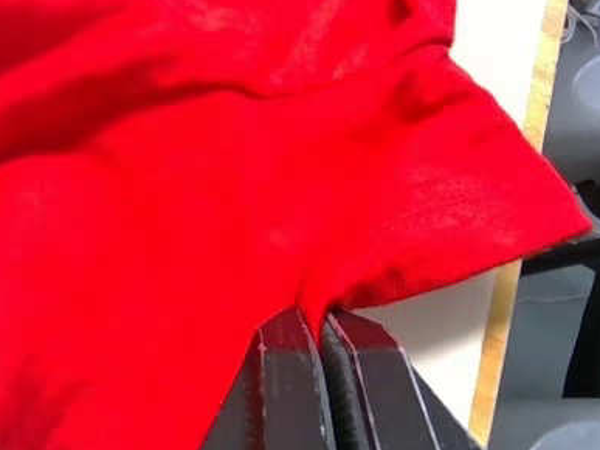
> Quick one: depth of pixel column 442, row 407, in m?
approx. 0.068 meters
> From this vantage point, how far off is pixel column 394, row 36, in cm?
approx. 14.2 centimeters
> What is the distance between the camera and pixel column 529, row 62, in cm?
approx. 17.2 centimeters
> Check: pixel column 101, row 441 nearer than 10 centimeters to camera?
yes
